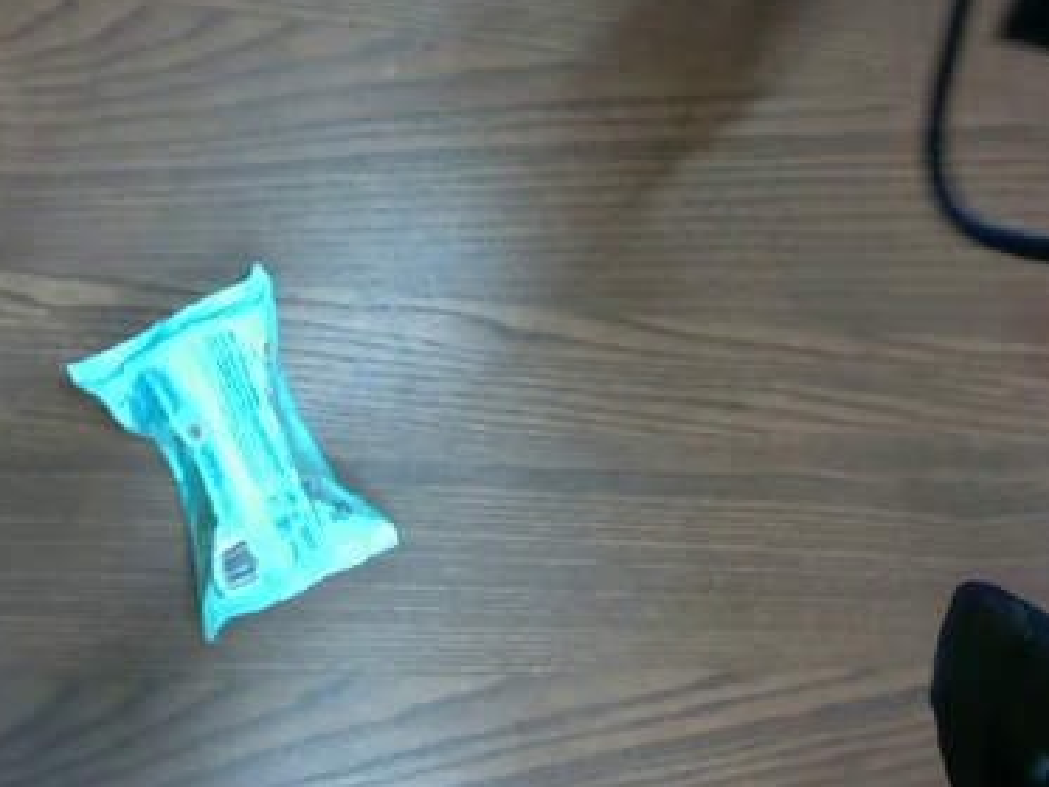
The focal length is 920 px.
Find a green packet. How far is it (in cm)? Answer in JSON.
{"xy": [192, 389], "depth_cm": 35.0}
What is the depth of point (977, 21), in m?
0.487
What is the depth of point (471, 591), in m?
0.400
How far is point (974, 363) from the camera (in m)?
0.467
